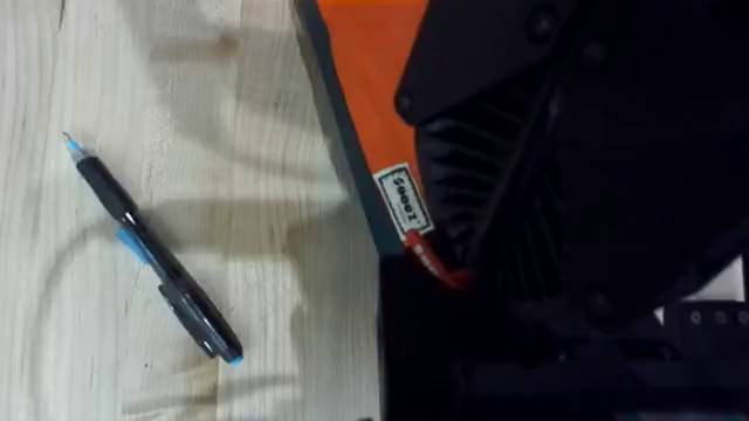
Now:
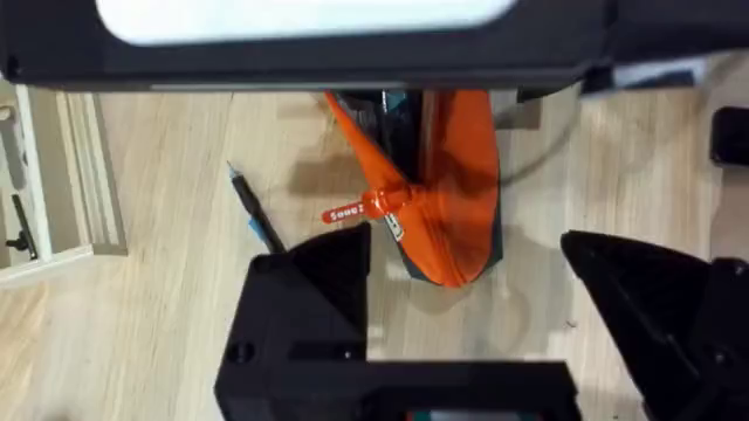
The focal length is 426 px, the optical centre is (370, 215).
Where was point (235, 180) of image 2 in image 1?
[84, 165]
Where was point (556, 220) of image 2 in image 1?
hidden
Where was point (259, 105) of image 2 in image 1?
[115, 38]
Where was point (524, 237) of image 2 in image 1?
hidden
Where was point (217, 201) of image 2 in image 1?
[49, 202]
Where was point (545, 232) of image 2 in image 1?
hidden
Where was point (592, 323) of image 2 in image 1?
hidden
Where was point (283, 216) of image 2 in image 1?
[179, 219]
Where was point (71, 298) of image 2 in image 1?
out of view
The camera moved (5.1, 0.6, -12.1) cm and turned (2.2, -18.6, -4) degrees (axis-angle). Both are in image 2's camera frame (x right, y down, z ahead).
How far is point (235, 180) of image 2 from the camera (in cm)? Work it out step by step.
Match in image 1: (84, 165)
Lens distortion: small
Corrected for the turn = (84, 165) rotated by (-2.2, 18.6, 4) degrees = (257, 175)
Shift in x = 257 - 235 = 22 px
Pixels from centre = 257 - 370 = -113 px
Depth = (focal length · move right - pixels from centre · move ahead) / shift = (426 · 5.1 - (-113) · (-12.1)) / 22 = (2172.6 - 1367.3) / 22 = 805.3 / 22 = 36.6 cm
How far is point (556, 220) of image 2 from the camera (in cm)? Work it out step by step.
Match in image 1: hidden, so can't triangulate
Estimated depth ≈ 35.0 cm
